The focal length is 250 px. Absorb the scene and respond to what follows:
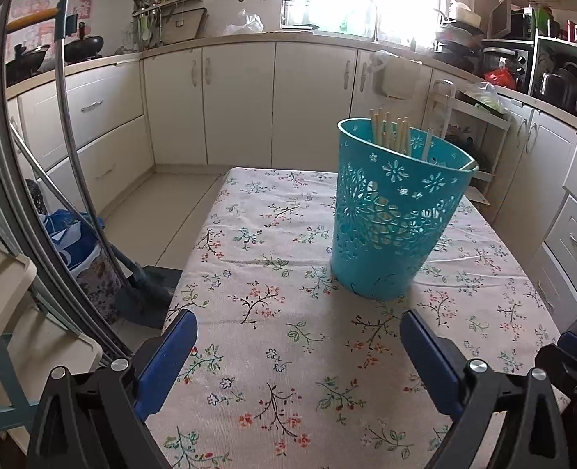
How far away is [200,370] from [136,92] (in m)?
1.44

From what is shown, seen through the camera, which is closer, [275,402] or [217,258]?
[275,402]

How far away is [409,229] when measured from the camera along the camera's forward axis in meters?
0.18

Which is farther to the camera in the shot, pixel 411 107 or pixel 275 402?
pixel 411 107

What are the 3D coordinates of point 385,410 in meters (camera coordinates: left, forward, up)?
(-0.077, 0.156, -0.141)

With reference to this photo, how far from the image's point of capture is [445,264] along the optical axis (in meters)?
0.30

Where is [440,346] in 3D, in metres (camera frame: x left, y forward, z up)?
(-0.057, 0.075, -0.042)

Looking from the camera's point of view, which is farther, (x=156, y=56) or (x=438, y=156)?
(x=156, y=56)

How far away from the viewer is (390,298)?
0.25 meters

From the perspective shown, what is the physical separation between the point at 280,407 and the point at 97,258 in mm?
633

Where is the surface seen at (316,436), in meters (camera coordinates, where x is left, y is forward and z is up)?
(-0.019, 0.141, -0.148)

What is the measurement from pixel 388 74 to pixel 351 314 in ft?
3.35

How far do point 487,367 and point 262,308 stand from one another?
0.668ft

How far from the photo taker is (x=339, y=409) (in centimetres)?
15.9

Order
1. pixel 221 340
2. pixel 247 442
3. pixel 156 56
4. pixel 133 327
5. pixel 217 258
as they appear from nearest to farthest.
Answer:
pixel 247 442
pixel 221 340
pixel 217 258
pixel 133 327
pixel 156 56

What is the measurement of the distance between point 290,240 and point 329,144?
1015 mm

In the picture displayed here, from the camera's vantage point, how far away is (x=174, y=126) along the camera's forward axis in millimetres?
1214

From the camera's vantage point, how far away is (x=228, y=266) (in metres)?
0.28

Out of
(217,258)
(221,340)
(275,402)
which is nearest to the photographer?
(275,402)

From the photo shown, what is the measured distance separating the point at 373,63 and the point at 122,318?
4.519 ft

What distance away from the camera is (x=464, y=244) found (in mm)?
332

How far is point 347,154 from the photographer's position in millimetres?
191

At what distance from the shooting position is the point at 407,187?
6.43 inches
